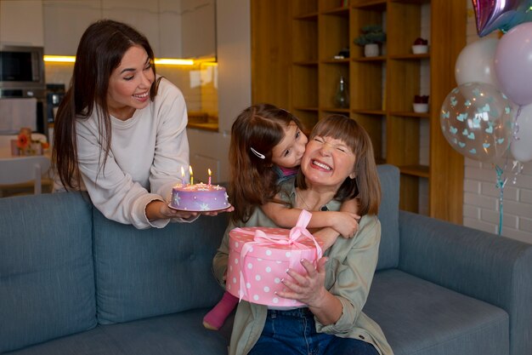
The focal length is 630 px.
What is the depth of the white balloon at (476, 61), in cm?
275.6
